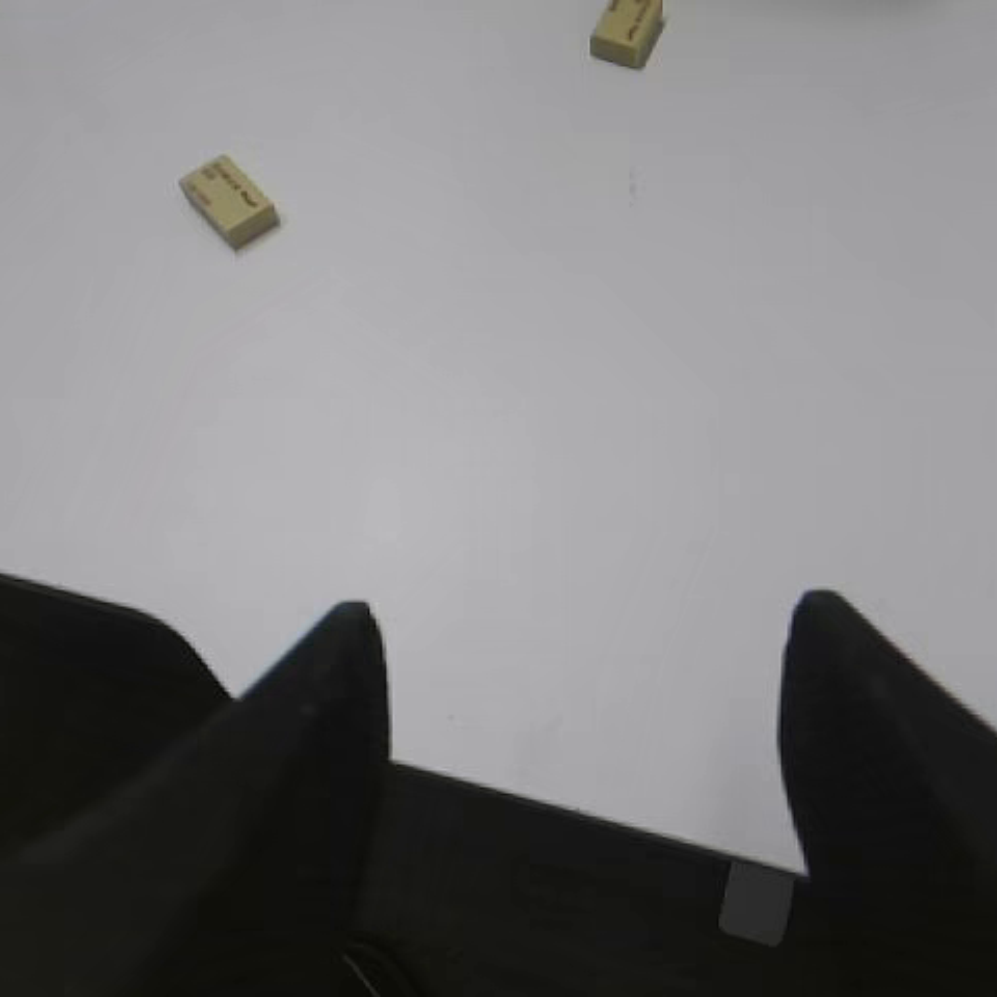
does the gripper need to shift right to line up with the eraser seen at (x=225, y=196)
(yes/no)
no
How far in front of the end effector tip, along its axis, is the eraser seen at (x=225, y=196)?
28.9 centimeters
